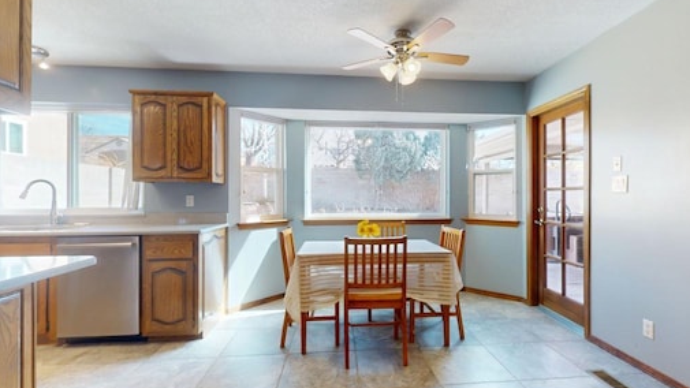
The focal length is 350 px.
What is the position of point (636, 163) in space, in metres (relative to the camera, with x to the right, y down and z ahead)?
(2.01, -0.21, 2.29)

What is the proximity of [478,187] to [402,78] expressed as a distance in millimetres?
2211

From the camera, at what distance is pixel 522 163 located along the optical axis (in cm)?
375

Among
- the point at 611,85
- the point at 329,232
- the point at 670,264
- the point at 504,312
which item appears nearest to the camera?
the point at 670,264

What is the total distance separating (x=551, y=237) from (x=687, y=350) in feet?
5.13

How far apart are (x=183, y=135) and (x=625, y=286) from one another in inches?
146

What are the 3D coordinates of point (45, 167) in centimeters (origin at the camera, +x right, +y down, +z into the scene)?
(-284, -25, 359)

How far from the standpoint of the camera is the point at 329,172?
428cm

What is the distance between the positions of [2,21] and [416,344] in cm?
287

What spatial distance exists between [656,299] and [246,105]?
372cm

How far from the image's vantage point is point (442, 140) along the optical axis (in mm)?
4306

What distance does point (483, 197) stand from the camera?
4133mm

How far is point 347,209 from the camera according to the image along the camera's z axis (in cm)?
428

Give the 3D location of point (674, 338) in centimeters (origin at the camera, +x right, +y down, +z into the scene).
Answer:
(200, 87, 200)

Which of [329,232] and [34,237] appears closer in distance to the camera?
[34,237]

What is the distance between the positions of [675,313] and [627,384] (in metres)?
0.53

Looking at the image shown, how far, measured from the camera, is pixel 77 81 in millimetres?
3586

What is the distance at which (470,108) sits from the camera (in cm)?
379

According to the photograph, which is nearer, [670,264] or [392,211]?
[670,264]

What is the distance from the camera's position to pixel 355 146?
14.1 feet

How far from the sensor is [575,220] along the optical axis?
9.92 ft

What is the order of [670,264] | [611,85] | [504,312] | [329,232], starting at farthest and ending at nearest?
[329,232]
[504,312]
[611,85]
[670,264]

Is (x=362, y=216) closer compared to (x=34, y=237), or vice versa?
(x=34, y=237)
